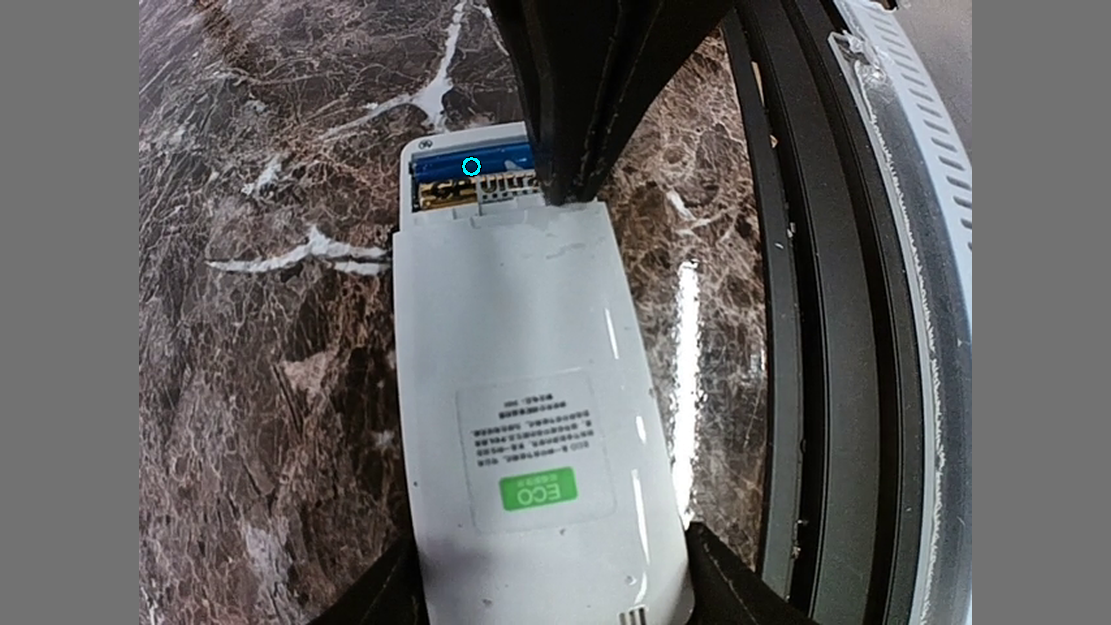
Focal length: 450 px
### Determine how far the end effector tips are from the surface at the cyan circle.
About 10.0 cm.

